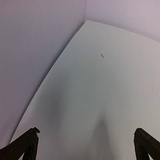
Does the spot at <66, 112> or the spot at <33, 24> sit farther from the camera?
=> spot at <66, 112>
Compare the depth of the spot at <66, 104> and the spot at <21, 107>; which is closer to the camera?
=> spot at <21, 107>
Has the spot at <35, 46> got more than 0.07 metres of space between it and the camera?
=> Yes
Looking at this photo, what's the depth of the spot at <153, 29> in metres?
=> 0.338
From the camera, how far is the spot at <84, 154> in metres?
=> 0.135
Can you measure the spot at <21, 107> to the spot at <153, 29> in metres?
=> 0.472
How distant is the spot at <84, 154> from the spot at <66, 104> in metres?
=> 0.084
